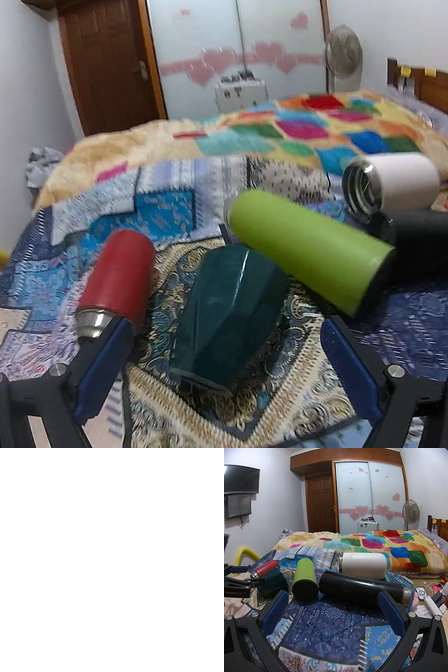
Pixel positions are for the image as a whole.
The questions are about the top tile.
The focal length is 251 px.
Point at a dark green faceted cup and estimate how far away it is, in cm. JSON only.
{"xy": [226, 313], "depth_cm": 14.3}
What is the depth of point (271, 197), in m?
0.244
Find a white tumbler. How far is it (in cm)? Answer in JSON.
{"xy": [397, 185], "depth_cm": 23.2}
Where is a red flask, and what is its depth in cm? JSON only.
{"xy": [120, 276], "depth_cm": 19.8}
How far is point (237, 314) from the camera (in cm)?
14.3
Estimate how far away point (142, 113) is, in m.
2.219
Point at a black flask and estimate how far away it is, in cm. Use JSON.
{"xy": [442, 240], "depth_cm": 17.0}
